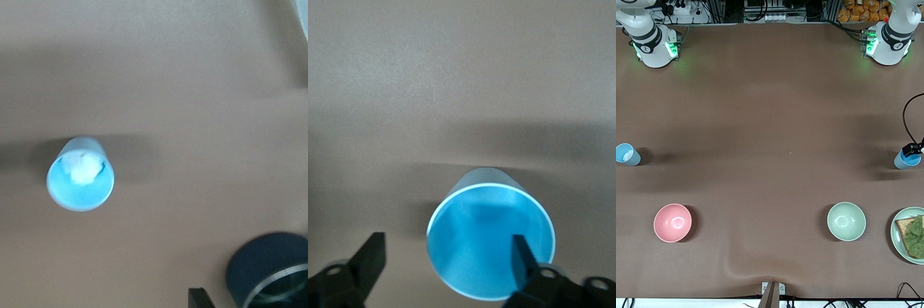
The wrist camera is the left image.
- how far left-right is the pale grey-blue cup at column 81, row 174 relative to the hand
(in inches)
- 1.3in to the left
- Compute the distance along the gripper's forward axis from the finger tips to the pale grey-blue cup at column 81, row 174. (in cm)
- ~28.1cm
